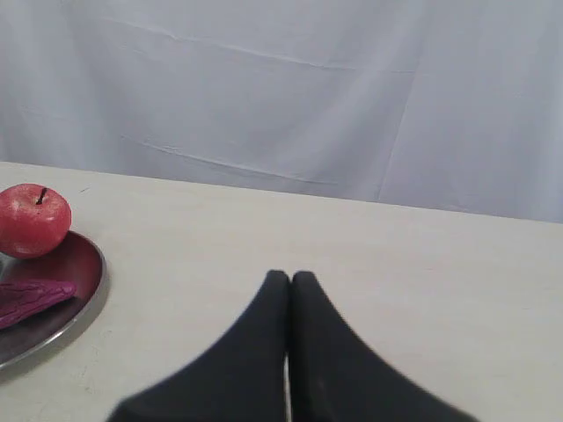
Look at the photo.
1. How far is point (x=187, y=248) from point (x=492, y=344)? In cm, please. Round it. Number only.
35
2. Which is at less depth: point (x=343, y=269) or point (x=492, y=344)?
point (x=492, y=344)
3. How far is point (x=168, y=232) located from point (x=347, y=180)? In cm, please. Round it. Number only.
62
4. which is nearer, point (x=178, y=367) or point (x=347, y=180)
point (x=178, y=367)
5. Which is more close to camera, point (x=187, y=248) or point (x=105, y=130)?
point (x=187, y=248)
6. Estimate how far from the lens point (x=168, y=232) is. In cm, please. Round it. Number only.
58
7. Checking: how far is point (x=178, y=367) from point (x=105, y=130)? In cm, please. Round it. Number only.
87
